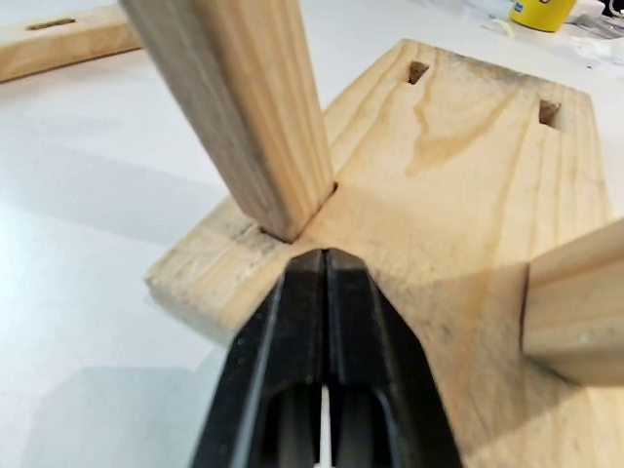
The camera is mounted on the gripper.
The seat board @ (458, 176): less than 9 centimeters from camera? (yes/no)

no

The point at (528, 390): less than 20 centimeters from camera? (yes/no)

yes

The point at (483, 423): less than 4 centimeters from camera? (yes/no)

no

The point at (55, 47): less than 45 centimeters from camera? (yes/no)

yes

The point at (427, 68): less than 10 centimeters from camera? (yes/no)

no

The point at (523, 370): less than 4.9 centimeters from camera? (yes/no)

no

